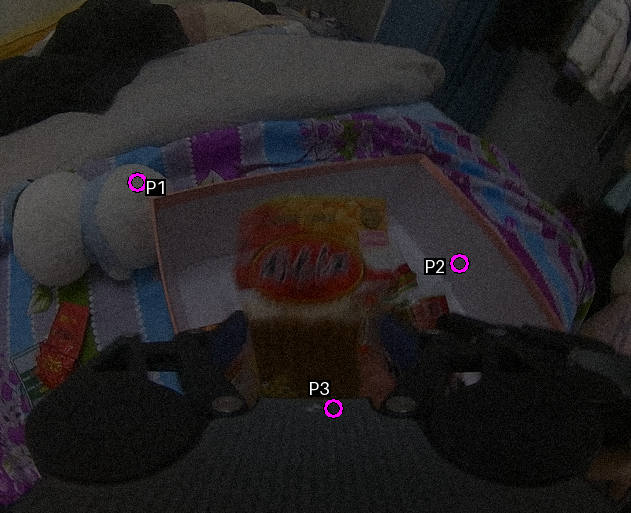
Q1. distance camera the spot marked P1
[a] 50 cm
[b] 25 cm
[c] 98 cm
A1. [b] 25 cm

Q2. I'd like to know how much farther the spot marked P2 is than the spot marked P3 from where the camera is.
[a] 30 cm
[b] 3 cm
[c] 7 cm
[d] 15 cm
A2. [a] 30 cm

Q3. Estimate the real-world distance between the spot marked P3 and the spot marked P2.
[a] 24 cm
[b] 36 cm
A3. [b] 36 cm

